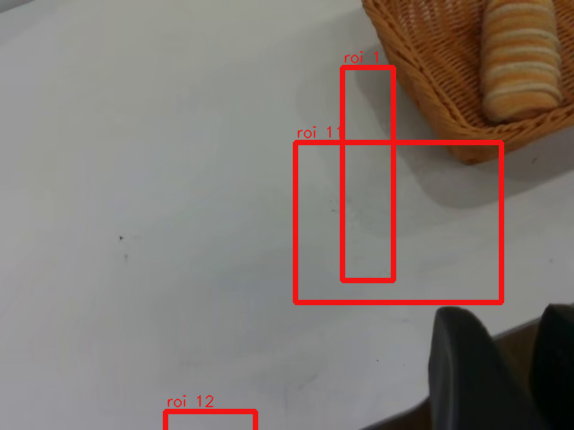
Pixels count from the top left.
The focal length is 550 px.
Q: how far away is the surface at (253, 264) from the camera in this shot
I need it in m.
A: 0.467
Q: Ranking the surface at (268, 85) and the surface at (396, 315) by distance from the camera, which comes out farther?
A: surface at (268, 85)
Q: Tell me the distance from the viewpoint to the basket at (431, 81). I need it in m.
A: 0.427
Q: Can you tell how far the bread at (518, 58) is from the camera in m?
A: 0.467
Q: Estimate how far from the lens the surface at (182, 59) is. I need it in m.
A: 0.590
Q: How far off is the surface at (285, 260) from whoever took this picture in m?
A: 0.465
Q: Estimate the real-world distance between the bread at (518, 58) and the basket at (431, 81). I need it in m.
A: 0.096
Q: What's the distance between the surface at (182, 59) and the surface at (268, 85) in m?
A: 0.106
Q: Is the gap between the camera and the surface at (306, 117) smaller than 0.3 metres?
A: no
